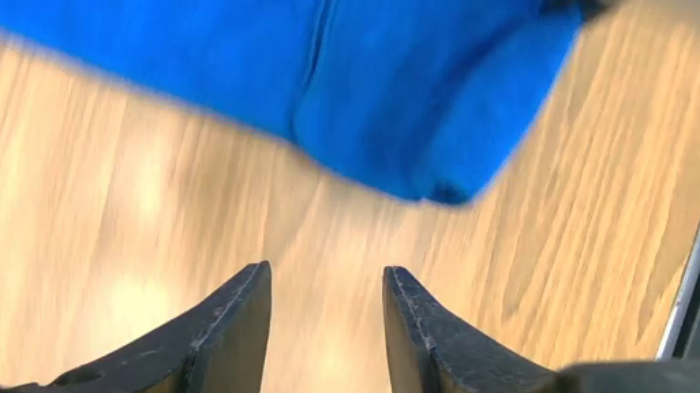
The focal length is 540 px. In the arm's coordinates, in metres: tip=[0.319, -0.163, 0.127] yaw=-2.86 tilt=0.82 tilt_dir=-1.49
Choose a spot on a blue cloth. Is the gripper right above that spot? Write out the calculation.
Blue cloth: pixel (362, 21)
Spot straight below the gripper: (286, 229)
Offset right in the picture ≈ 0.037 m
Offset up in the picture ≈ 0.098 m
Picture right, in the arm's axes = (cos(yaw), sin(yaw)) = (cos(-2.86), sin(-2.86)) = (-0.961, -0.278)
Picture up, in the arm's axes = (-sin(yaw), cos(yaw)) = (0.278, -0.961)
Move = offset right × picture right + offset up × picture up = 0.037 × (-0.961, -0.278) + 0.098 × (0.278, -0.961) = (-0.008, -0.104) m
Goal = tip + move = (0.319, -0.163) + (-0.008, -0.104) = (0.311, -0.267) m
Length of the move = √((-0.008)² + (-0.104)²) = 0.104 m
Lined up (within 0.02 m)? 0.104 ≥ 0.02, so no
